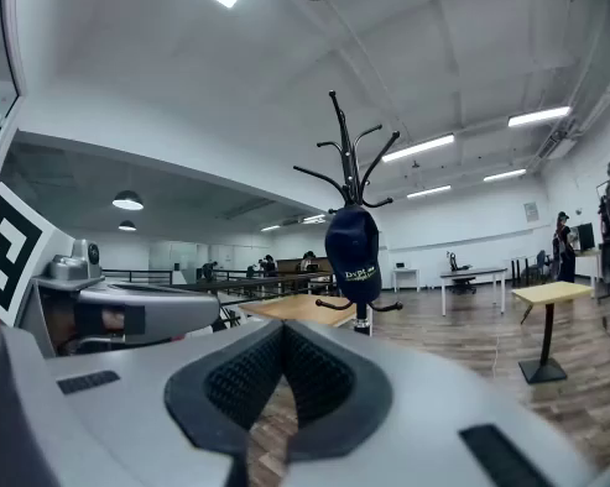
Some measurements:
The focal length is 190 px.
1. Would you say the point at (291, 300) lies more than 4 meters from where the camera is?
No.
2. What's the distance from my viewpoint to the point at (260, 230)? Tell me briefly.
It's roughly 5.88 meters from the lens.
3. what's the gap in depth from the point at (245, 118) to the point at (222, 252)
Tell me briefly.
It's 3.09 meters deeper.
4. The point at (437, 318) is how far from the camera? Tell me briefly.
Close to 3.02 meters.
